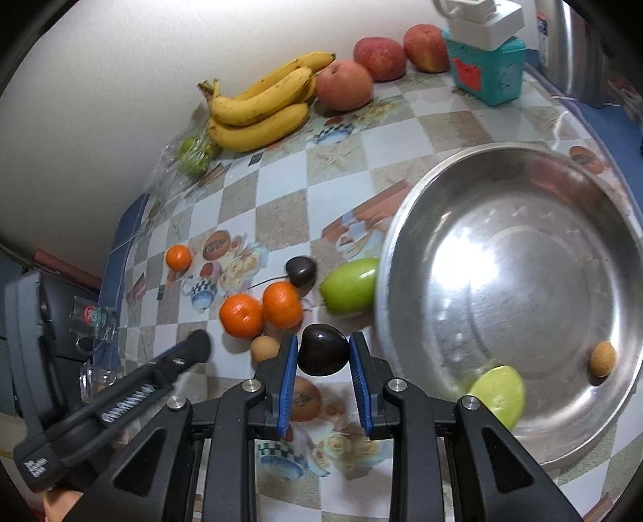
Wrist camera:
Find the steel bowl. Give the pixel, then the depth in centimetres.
(386, 261), 15.2cm
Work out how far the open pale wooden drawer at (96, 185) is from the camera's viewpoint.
not in the image
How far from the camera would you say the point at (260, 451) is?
approx. 17.7cm
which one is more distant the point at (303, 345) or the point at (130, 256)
the point at (130, 256)
